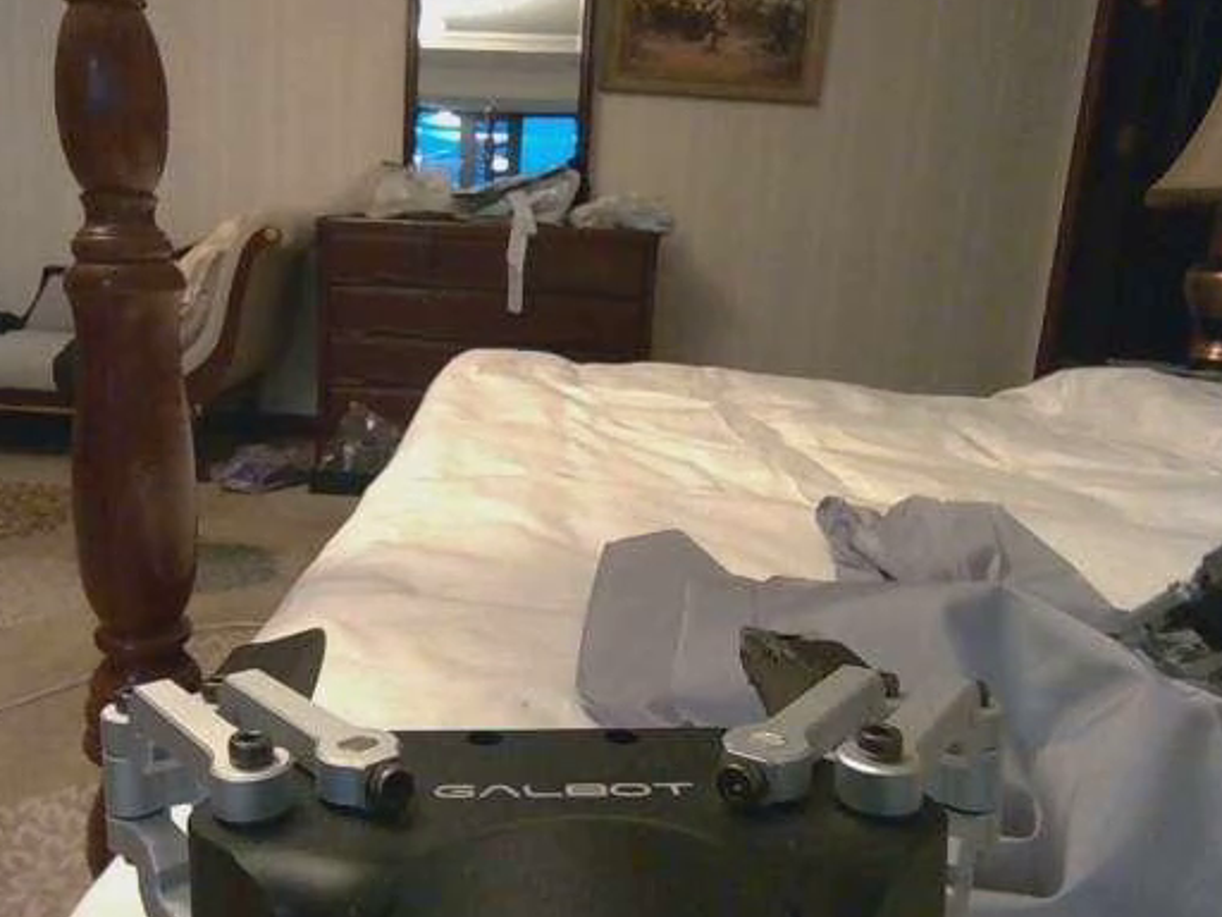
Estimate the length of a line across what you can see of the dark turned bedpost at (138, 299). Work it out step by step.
Real span ≈ 7.9 cm
Opposite edges: (69, 303), (179, 298)
Span in pixels = √((179 - 69)² + (303 - 298)²) = 110 px
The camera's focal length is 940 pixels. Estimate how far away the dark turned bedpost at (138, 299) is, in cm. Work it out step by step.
Distance from the camera = focal length × real span / span in pixels = 940 × 7.9 / 110 = 67.5 cm
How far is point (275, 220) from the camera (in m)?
3.01
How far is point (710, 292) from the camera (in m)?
3.71
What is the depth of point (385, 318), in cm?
327.8
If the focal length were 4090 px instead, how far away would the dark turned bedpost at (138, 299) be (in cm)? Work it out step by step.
Distance from the camera = focal length × real span / span in pixels = 4090 × 7.9 / 110 = 293.7 cm
